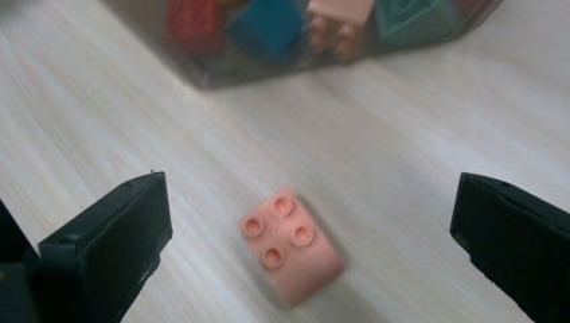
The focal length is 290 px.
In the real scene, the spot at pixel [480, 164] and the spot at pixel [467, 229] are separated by 89 millimeters, point to point.
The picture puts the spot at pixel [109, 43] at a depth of 208 millimeters.
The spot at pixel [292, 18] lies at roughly 138 millimeters from the camera.
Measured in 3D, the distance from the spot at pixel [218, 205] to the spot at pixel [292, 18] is 104 millimeters.
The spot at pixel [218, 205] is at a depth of 163 millimeters.
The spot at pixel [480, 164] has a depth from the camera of 155 millimeters.
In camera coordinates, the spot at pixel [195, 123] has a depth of 181 millimeters.
